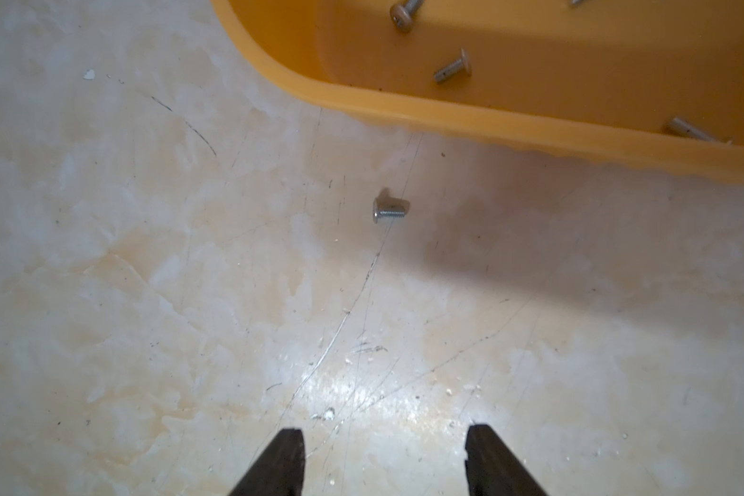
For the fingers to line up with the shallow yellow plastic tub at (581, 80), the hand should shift 86 mm to the right.
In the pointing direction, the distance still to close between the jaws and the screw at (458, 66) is 102 mm.
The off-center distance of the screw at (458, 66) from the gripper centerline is 34 mm to the right.
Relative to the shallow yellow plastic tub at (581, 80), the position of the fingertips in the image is lower.
